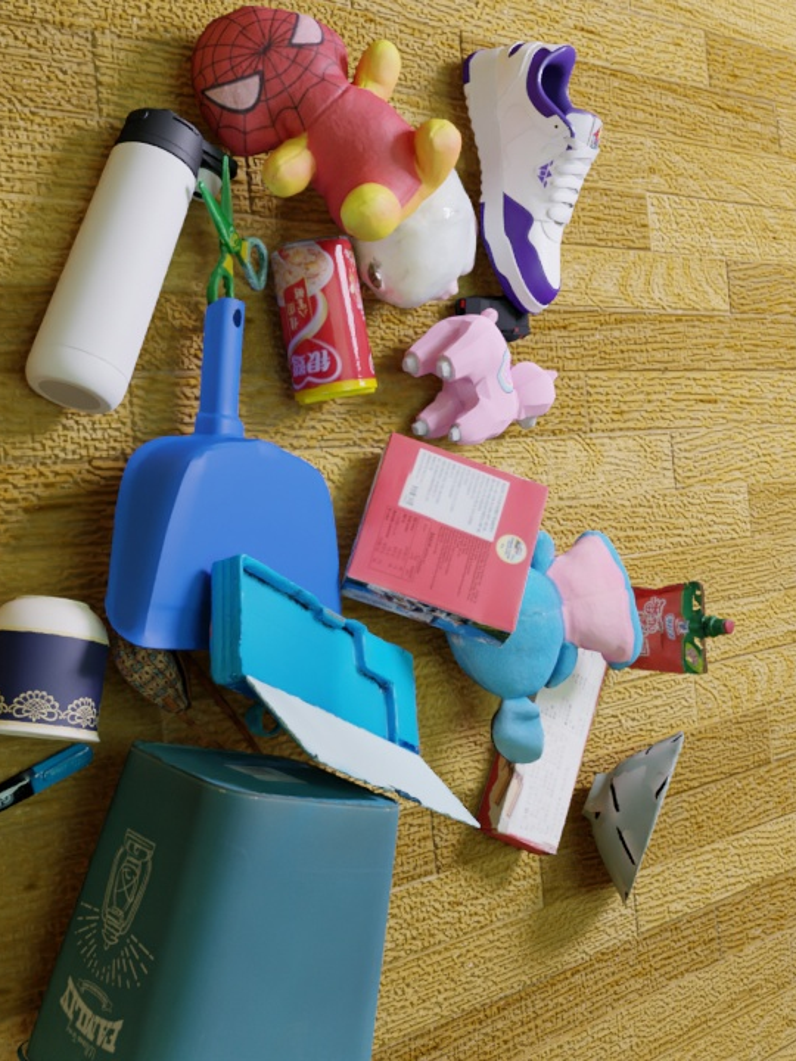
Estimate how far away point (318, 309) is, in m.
1.047
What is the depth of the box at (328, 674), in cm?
97.1
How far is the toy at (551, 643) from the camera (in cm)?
118.9
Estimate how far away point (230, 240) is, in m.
1.023
